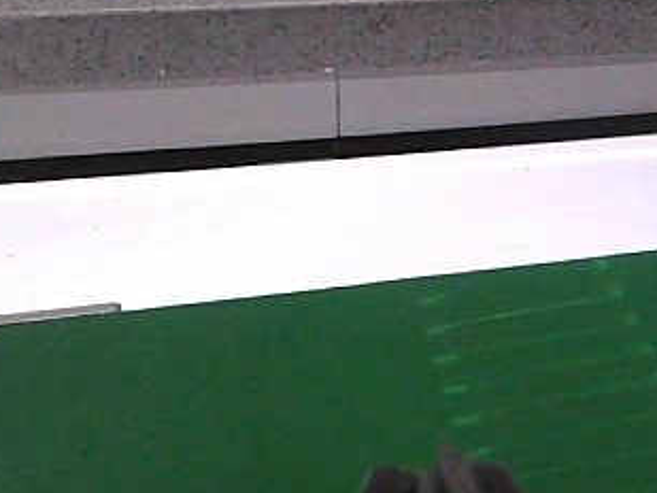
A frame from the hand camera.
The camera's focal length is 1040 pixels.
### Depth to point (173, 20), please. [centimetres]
53.1 centimetres

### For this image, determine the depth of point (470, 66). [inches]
22.1 inches

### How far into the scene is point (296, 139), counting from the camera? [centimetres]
59.2 centimetres

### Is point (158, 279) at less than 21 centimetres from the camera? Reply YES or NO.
NO

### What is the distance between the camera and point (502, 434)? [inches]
13.7 inches

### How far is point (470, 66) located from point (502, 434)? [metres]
0.268 metres

